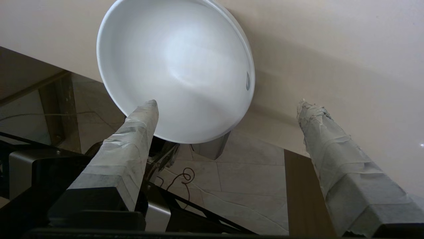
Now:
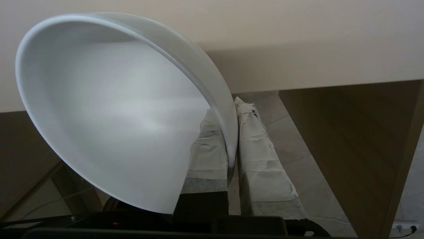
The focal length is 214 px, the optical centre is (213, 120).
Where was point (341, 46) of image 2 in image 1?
[355, 142]
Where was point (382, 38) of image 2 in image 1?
[390, 151]
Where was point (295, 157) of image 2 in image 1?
[269, 162]
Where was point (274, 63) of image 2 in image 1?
[296, 130]
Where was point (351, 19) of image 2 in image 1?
[375, 128]
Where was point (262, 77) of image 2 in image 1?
[281, 135]
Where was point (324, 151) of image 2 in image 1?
[297, 179]
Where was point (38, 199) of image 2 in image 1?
[20, 106]
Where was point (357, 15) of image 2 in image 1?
[381, 128]
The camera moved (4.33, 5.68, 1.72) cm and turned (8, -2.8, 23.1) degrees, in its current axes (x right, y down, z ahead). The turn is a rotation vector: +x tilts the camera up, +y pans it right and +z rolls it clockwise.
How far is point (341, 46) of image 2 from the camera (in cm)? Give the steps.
Same point in image 1: (355, 142)
Lens distortion: small
With the camera's turn undone = (355, 142) rotated by (-8, 2.8, -23.1) degrees = (374, 111)
Parallax in y = 111 - 46 = 65 px
Pixels from centre = 111 - 120 = -9 px
Depth = (focal length * move down - pixels from centre * move ahead) / parallax = (214 * 5.68 - (-9) * 1.72) / 65 = (1215.52 - (-15.48)) / 65 = 1231 / 65 = 18.9 cm
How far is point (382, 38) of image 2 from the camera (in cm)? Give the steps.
Same point in image 1: (390, 151)
Lens distortion: small
With the camera's turn undone = (390, 151) rotated by (-8, 2.8, -23.1) degrees = (413, 105)
Parallax in y = 105 - 38 = 67 px
Pixels from centre = 105 - 120 = -15 px
Depth = (focal length * move down - pixels from centre * move ahead) / parallax = (214 * 5.68 - (-15) * 1.72) / 67 = (1215.52 - (-25.8)) / 67 = 1241.32 / 67 = 18.5 cm
